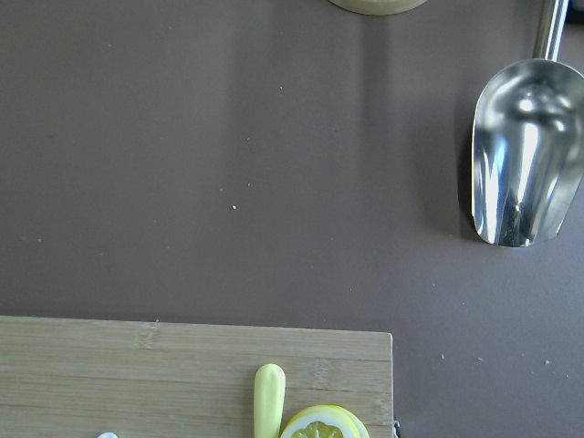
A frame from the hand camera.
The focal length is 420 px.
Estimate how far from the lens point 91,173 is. 36.6 cm
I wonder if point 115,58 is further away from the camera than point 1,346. yes
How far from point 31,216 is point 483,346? 38.5 cm
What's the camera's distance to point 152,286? 34.2 cm
